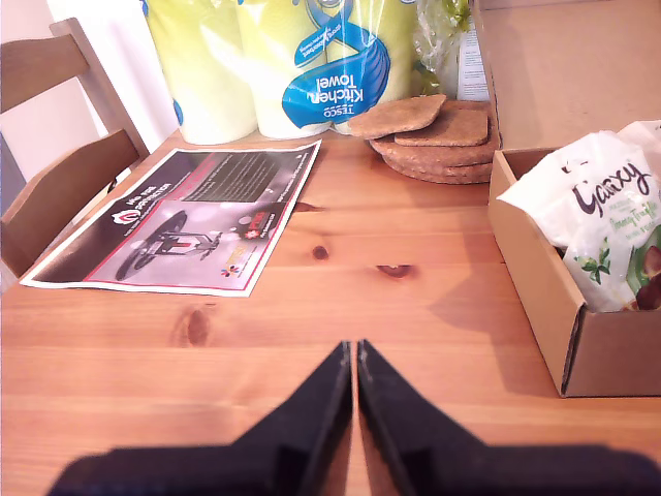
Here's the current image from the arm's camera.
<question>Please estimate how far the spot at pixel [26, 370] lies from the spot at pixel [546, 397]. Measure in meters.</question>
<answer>Around 0.33 m.</answer>
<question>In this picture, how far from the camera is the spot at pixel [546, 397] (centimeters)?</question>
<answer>Around 26 cm.</answer>
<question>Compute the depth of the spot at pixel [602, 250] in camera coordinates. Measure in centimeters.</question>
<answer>Around 25 cm.</answer>
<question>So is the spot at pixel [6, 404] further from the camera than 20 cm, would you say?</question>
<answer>Yep.</answer>
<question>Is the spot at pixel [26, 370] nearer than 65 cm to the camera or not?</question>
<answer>Yep.</answer>
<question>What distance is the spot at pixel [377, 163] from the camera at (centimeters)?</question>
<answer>Around 53 cm.</answer>
